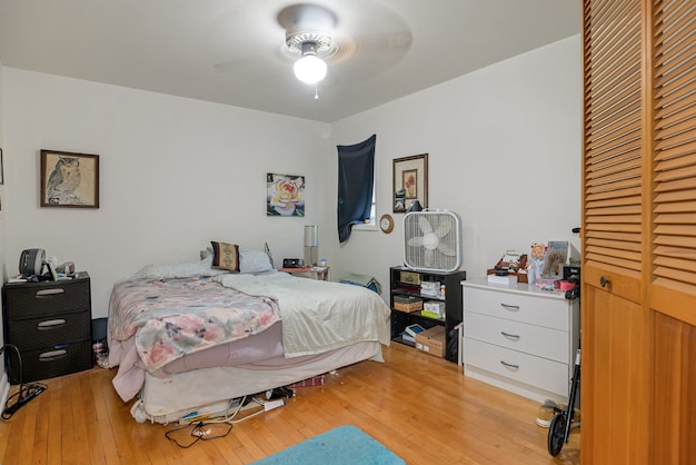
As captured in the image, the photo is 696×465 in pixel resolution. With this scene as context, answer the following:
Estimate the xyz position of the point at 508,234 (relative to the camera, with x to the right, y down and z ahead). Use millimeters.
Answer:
(1349, 15, 3138)

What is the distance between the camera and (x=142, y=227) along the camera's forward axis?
3.76 m

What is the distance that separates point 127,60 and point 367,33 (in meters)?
1.96

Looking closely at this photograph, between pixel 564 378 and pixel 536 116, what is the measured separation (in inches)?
75.9

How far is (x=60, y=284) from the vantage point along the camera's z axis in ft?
9.66

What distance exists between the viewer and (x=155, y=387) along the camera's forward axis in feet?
6.90

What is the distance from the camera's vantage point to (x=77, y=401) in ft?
8.43

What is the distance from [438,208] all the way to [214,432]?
2.63 meters

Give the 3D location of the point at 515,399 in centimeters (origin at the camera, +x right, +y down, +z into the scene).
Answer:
(115, 115, 256)

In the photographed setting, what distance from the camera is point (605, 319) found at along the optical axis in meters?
1.27

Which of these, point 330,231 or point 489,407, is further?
point 330,231

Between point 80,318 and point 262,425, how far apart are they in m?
1.87

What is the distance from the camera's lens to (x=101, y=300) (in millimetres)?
3546

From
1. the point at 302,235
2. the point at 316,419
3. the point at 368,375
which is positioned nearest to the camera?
the point at 316,419

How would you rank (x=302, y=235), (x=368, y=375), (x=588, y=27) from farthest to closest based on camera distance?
1. (x=302, y=235)
2. (x=368, y=375)
3. (x=588, y=27)

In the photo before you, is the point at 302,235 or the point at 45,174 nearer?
the point at 45,174

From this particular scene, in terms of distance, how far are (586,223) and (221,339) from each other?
195 cm

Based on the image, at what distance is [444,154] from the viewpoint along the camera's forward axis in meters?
3.64

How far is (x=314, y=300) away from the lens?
8.74ft

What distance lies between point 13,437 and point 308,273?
2.85 meters

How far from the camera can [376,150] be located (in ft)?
14.3

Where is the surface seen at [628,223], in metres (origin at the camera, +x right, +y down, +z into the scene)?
(0.83, -0.03, 1.10)

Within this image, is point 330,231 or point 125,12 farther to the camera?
point 330,231
